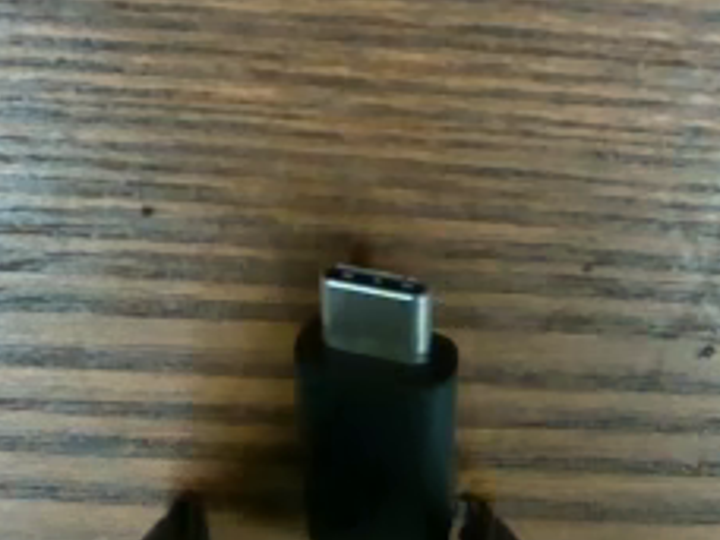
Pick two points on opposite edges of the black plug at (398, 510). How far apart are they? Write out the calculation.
True size ≈ 1.2 cm
Endpoints: (307, 510), (453, 510)
Size in pixels = 453 − 307 = 146 px
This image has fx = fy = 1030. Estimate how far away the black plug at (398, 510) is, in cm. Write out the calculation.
Distance from the camera = focal length × true size ÷ size in pixels = 1030 × 1.2 ÷ 146 = 8.5 cm
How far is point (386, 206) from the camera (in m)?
0.08
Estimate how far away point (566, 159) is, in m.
0.07
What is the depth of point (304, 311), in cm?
8.1
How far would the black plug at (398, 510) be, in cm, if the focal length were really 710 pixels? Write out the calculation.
Distance from the camera = focal length × true size ÷ size in pixels = 710 × 1.2 ÷ 146 = 5.8 cm
